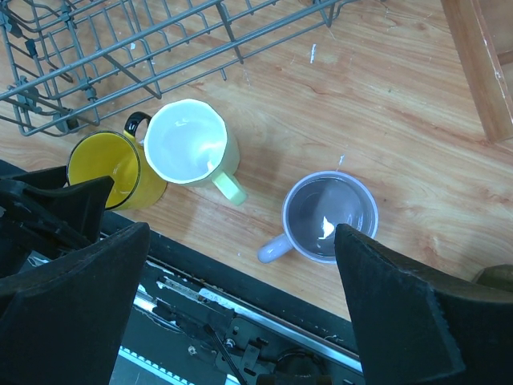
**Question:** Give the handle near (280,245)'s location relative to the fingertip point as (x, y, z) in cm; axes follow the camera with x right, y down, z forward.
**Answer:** 3.3, 3.5, 16.5

